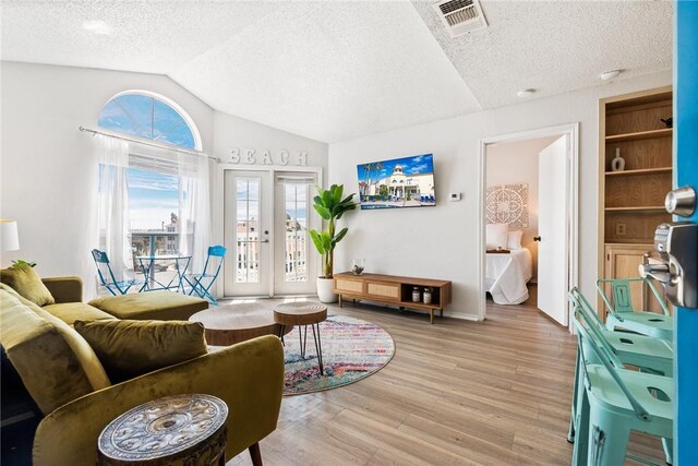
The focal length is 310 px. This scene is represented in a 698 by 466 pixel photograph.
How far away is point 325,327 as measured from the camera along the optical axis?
364cm

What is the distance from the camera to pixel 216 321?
217cm

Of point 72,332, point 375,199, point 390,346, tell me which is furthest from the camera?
point 375,199

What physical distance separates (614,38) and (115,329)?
3.63m

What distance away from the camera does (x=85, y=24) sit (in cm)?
282

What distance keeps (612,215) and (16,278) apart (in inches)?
214

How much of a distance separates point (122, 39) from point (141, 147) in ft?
4.42

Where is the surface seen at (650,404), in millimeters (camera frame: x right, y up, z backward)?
(1015, -577, -1054)

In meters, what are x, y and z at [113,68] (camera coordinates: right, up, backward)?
(-2.84, 1.99, -3.79)

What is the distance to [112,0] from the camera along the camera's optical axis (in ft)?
8.39

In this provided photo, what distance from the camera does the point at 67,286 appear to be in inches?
117

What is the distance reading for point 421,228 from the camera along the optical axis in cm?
429

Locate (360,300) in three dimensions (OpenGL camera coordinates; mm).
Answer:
(176, -1042, -4820)

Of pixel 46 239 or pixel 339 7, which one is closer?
pixel 339 7

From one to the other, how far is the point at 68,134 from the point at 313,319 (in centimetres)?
350

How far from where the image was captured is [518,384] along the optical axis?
2291 mm

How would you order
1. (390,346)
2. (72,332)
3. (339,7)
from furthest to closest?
(390,346)
(339,7)
(72,332)

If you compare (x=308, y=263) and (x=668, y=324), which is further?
(x=308, y=263)

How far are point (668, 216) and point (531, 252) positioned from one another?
302 centimetres

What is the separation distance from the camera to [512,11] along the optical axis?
2.15 metres

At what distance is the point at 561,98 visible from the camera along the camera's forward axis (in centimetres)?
333

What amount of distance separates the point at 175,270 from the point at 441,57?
14.3 feet

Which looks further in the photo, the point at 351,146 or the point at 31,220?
the point at 351,146
